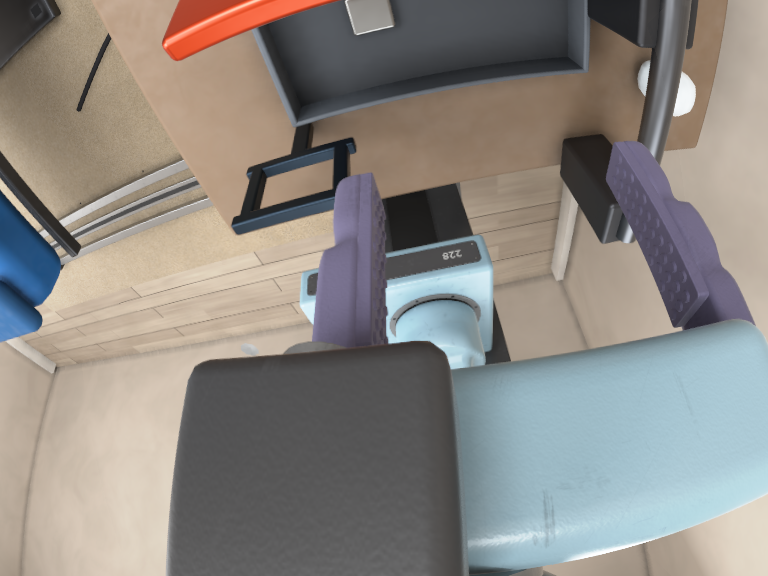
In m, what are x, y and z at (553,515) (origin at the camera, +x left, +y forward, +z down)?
(-0.022, 0.042, 0.030)

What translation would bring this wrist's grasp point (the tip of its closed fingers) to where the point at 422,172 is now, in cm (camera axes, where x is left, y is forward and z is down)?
(-5.4, 40.5, -13.0)

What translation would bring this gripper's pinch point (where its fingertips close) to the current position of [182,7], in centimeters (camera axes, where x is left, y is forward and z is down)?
(8.5, 0.5, -9.1)

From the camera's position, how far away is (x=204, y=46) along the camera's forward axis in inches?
4.80

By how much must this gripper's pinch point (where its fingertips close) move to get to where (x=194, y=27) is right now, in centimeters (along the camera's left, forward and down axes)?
(7.1, -0.2, -7.0)

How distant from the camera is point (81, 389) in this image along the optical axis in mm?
2337

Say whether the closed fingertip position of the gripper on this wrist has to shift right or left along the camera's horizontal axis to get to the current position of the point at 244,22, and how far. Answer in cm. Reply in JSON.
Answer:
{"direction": "left", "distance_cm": 5.2}

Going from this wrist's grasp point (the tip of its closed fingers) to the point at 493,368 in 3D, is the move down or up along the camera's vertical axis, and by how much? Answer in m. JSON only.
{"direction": "down", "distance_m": 0.042}

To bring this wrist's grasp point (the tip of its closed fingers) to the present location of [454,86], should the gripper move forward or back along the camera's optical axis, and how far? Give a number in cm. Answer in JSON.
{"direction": "forward", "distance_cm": 25.1}

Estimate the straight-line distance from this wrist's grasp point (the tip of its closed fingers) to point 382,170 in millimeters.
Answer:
419

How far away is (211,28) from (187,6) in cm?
2.8

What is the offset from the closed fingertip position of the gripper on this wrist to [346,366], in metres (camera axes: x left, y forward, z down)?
(0.003, -0.077, 0.037)

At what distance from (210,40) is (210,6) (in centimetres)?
1.5

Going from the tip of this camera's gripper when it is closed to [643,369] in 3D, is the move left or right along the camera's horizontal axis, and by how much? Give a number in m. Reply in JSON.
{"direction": "right", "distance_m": 0.040}

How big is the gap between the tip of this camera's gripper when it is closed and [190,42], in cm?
10.0

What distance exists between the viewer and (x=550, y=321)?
188.0 cm

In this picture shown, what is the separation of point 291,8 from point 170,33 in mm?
50

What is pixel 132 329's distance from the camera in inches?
85.18

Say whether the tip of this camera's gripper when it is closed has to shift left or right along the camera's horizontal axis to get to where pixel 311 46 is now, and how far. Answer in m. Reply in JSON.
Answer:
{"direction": "left", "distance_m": 0.076}

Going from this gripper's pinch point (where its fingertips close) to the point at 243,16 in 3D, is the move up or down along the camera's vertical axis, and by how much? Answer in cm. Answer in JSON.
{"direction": "up", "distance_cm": 7.2}
